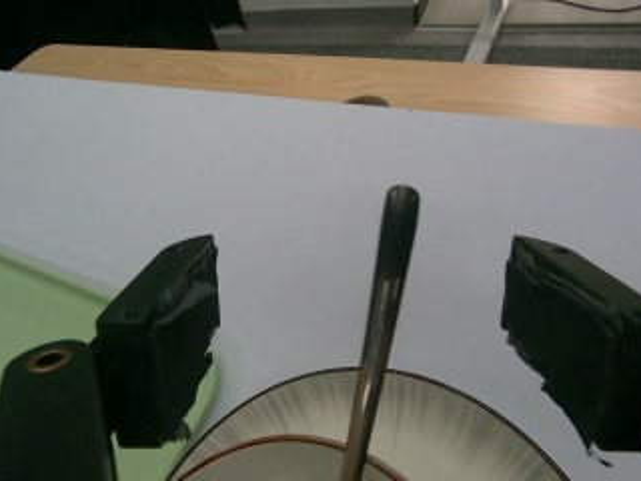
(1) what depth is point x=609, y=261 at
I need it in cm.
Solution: 23.9 centimetres
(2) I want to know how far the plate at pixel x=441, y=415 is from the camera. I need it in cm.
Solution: 18.2 centimetres
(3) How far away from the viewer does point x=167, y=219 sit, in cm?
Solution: 33.1 centimetres
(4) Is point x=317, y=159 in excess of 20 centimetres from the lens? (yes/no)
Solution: yes
